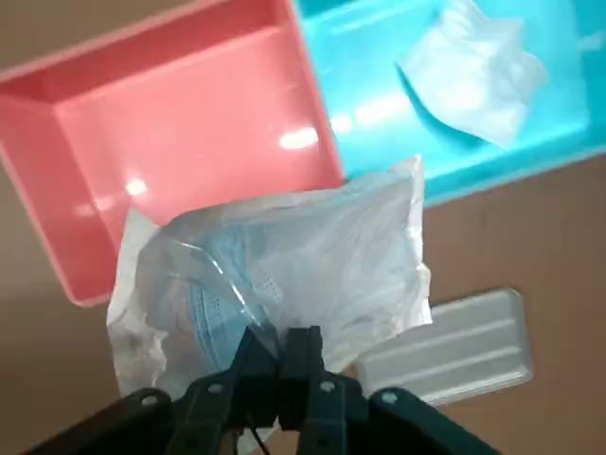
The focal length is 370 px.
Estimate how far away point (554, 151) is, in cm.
42.2
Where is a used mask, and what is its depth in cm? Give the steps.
Location: (473, 71)
Opposite edges: (418, 41), (530, 96)
Size in pixels = √((530 - 418)² + (96 - 41)²) = 125 px
Actual size ≈ 14.5 cm
Depth = focal length × actual size / size in pixels = 370 × 14.5 / 125 = 42.9 cm
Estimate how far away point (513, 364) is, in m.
0.51
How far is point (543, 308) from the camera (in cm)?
49.7
